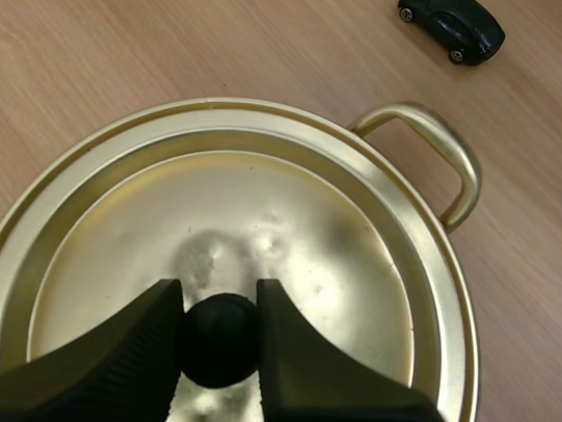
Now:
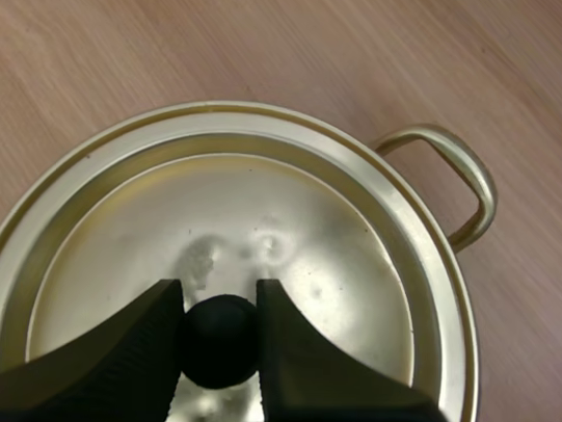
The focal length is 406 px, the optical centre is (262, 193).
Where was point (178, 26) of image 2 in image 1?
[150, 27]
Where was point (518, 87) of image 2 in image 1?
[504, 71]
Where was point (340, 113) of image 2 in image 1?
[320, 106]
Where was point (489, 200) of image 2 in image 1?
[473, 178]
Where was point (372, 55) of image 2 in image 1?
[351, 46]
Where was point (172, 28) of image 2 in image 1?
[145, 30]
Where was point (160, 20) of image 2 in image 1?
[132, 22]
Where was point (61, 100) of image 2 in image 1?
[32, 108]
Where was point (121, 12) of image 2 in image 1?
[91, 17]
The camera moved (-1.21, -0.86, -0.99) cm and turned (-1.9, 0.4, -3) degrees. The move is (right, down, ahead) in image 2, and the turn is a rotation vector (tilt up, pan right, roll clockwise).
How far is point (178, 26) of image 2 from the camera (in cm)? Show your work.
Same point in image 1: (150, 27)
Lens distortion: small
Corrected for the turn = (150, 27) rotated by (1.9, -0.4, 3) degrees = (155, 5)
Parallax in x = 155 - 178 = -23 px
Pixels from centre = 155 - 262 = -107 px
Depth = (focal length * move right - pixels from centre * move ahead) / parallax = (406 * (-1.21) - (-107) * (-0.99)) / (-23) = (-491.26 - 105.93) / (-23) = -597.19 / (-23) = 26.0 cm
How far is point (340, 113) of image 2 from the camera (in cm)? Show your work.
Same point in image 1: (320, 106)
Lens distortion: small
Corrected for the turn = (320, 106) rotated by (1.9, -0.4, 3) degrees = (322, 95)
Parallax in x = 322 - 340 = -18 px
Pixels from centre = 322 - 262 = 60 px
Depth = (focal length * move right - pixels from centre * move ahead) / parallax = (406 * (-1.21) - 60 * (-0.99)) / (-18) = (-491.26 - (-59.4)) / (-18) = -431.86 / (-18) = 24.0 cm
